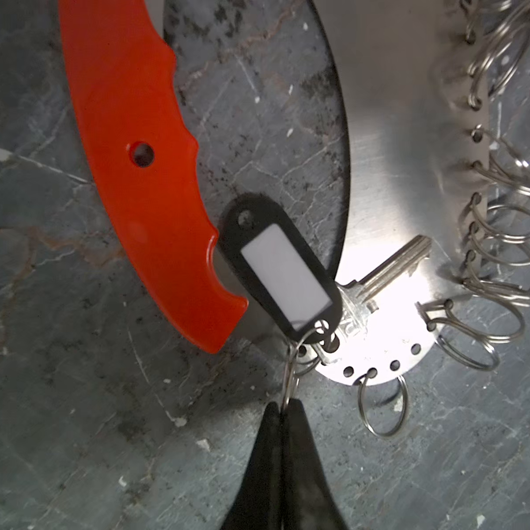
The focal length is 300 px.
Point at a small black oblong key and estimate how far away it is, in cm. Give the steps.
Position in the image: (283, 277)
Edges: (232, 203), (326, 336)
Size in the image = √((326 - 232)² + (336 - 203)²) = 163 px
Physical size ≈ 5.3 cm
Distance = focal length × physical size / size in the image = 300 × 5.3 / 163 = 9.8 cm
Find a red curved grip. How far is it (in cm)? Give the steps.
Position in the image: (119, 58)
Edges: (97, 188), (195, 159)
Size in the image = √((195 - 97)² + (188 - 159)²) = 102 px
Physical size ≈ 2.9 cm
Distance = focal length × physical size / size in the image = 300 × 2.9 / 102 = 8.5 cm
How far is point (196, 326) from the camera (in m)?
0.095
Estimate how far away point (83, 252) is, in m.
0.089
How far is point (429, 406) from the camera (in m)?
0.117
